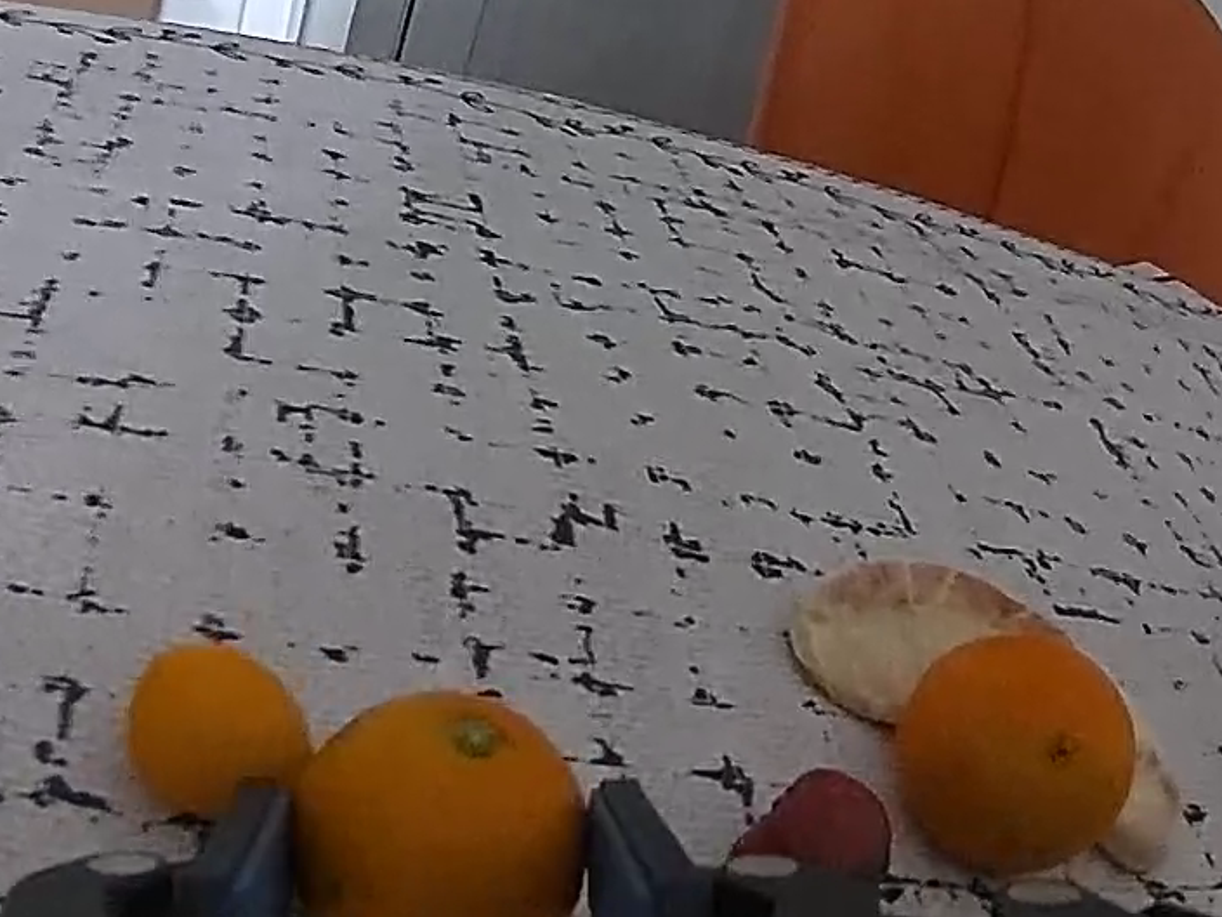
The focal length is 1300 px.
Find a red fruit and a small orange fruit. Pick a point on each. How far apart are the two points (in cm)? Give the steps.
Red fruit: pixel (816, 822), depth ≈ 18.0 cm
Small orange fruit: pixel (216, 723), depth ≈ 16.9 cm
Gap across the image ≈ 8.6 cm
Depth gap = 18.0 − 16.9 = 1.1 cm
Straight-line distance = √(gap across the image² + depth gap²) = √(8.6² + 1.1²) = 8.7 cm
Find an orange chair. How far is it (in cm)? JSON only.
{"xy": [1014, 75], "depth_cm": 79.4}
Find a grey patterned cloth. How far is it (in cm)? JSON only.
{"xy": [285, 315], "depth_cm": 29.3}
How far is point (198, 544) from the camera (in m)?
0.219
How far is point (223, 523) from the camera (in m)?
0.225
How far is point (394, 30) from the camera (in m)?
1.627
